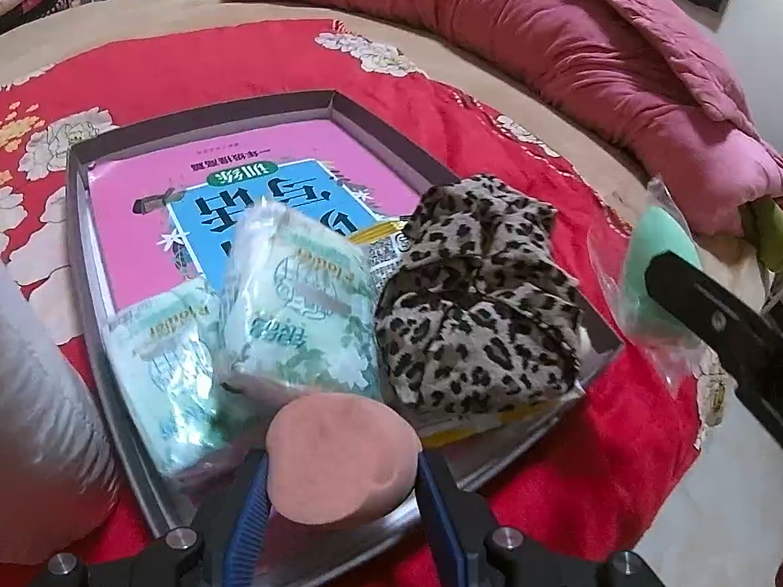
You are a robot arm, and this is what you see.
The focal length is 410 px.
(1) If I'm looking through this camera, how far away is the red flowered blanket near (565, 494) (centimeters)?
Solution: 16.2
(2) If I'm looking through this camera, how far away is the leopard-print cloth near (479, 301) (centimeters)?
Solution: 13.2
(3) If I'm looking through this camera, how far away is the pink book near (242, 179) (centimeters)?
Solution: 25.7
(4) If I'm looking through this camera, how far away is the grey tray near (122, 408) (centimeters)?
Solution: 13.8
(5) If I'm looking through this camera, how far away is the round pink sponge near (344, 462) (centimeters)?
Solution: 10.7
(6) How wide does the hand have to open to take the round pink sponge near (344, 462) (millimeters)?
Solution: 42
